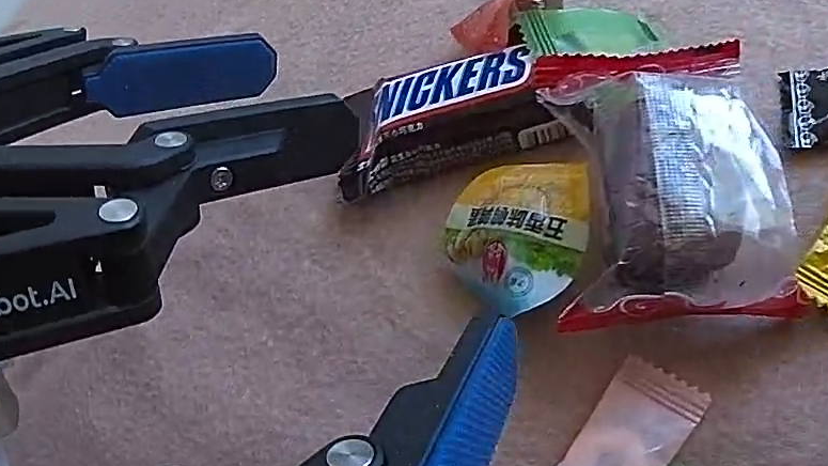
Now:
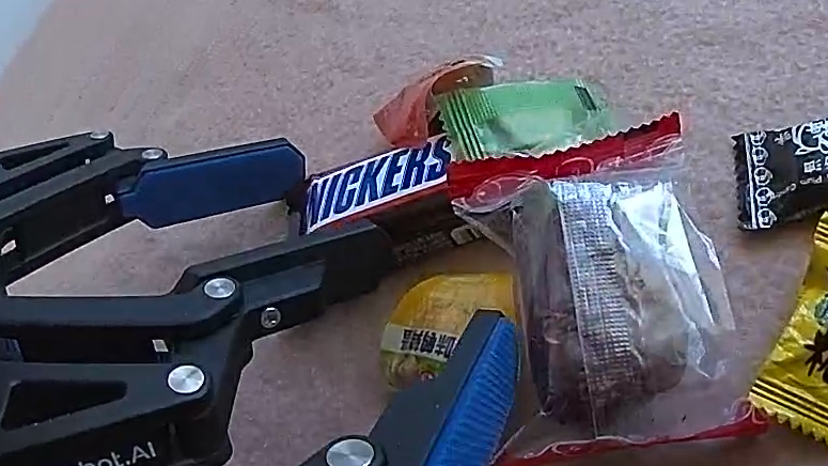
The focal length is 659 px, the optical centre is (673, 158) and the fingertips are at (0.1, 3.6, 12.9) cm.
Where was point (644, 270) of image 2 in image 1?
[716, 150]
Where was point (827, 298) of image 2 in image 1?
out of view
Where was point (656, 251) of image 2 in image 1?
[725, 137]
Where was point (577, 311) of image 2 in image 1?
[656, 179]
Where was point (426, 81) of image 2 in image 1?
out of view
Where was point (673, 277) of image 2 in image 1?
[739, 159]
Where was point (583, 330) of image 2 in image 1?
[661, 196]
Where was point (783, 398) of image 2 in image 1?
[821, 285]
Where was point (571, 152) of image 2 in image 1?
[647, 58]
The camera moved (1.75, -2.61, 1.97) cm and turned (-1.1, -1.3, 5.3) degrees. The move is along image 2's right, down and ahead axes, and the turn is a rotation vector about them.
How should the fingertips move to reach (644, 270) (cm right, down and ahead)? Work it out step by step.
Same point in image 1: (716, 150)
Lens distortion: small
Corrected for the turn = (716, 150) rotated by (1.1, 1.3, -5.3) degrees = (730, 133)
Disparity in y = 133 - 270 = -137 px
Pixels from centre = 133 - 158 = -25 px
Depth = (focal length × move down - pixels from centre × move ahead) / disparity = (659 × (-2.61) - (-25) × 1.97) / (-137) = (-1719.99 - (-49.25)) / (-137) = -1670.74 / (-137) = 12.2 cm
Right of the camera = (x - centre x) × depth / focal length = (644 - 673) × 12.2 / 659 = -0.5 cm
Down from the camera = (y - centre y) × depth / focal length = (270 - 158) × 12.2 / 659 = 2.1 cm
From the fingertips = (right, down, depth) - fingertips = (-0.5, 2.1, 12.2) - (0.1, 3.6, 12.9) = (-0.6, -1.5, -0.7) cm
Between the fingers? maybe
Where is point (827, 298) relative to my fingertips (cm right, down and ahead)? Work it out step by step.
Same point in image 1: out of view, so can't triangulate
Depth by eye ≈ 13.7 cm
Right of the camera = (x - centre x) × depth / focal length = (827 - 673) × 13.7 / 659 = 3.2 cm
Down from the camera = (y - centre y) × depth / focal length = (298 - 158) × 13.7 / 659 = 2.9 cm
From the fingertips = (right, down, depth) - fingertips = (3.2, 2.9, 13.7) - (0.1, 3.6, 12.9) = (3.1, -0.7, 0.8) cm
Between the fingers? maybe
